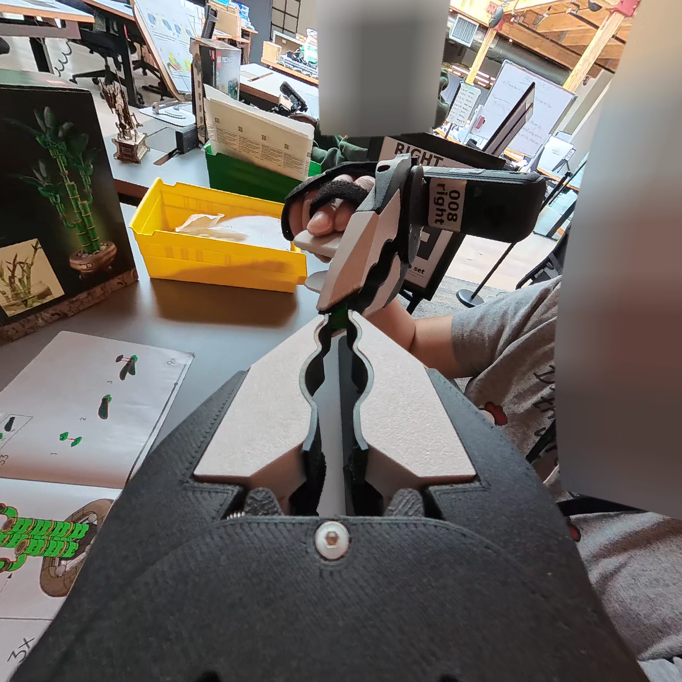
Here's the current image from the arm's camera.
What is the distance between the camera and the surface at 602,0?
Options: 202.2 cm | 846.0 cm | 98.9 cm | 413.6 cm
413.6 cm

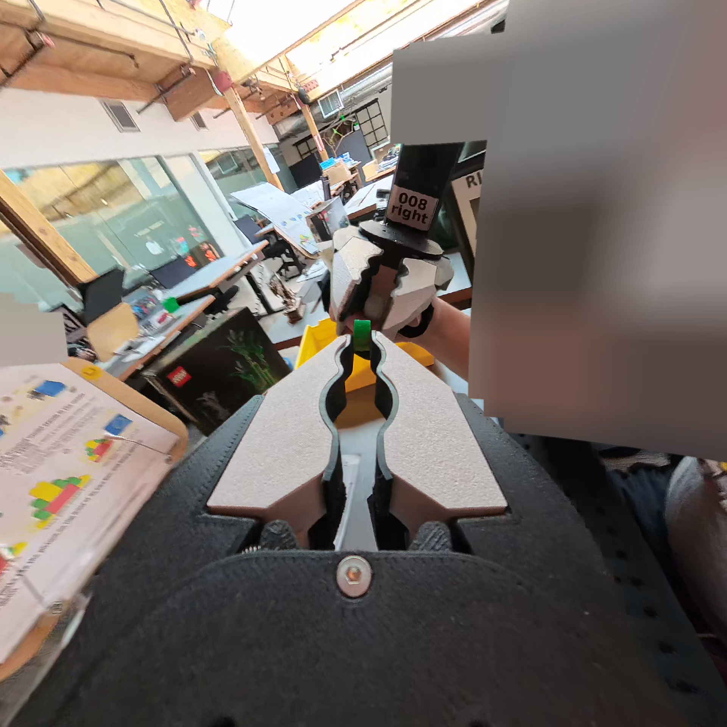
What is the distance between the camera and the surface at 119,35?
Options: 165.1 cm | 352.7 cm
352.7 cm

